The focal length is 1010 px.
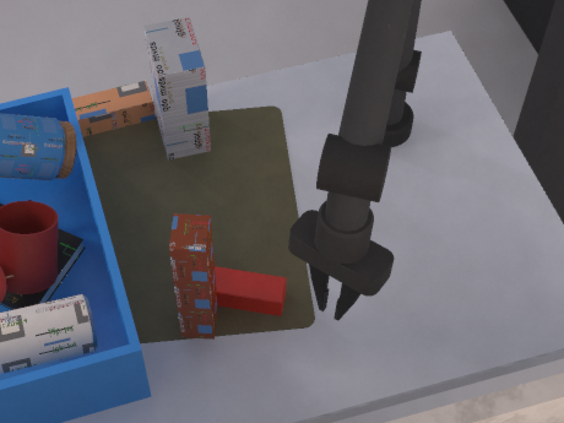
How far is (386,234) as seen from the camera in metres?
1.33

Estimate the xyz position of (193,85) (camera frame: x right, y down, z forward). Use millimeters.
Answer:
(-113, -161, 1281)

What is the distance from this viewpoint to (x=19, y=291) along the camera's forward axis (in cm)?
120.2

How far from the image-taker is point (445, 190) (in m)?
1.37

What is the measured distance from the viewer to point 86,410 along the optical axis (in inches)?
45.95

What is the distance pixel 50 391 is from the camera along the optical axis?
43.47 inches

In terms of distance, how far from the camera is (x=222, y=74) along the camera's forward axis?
264.4 cm

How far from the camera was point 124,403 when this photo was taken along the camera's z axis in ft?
3.89

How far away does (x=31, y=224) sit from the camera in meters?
1.24

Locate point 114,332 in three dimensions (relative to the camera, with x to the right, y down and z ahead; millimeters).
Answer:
(-205, 149, 1236)
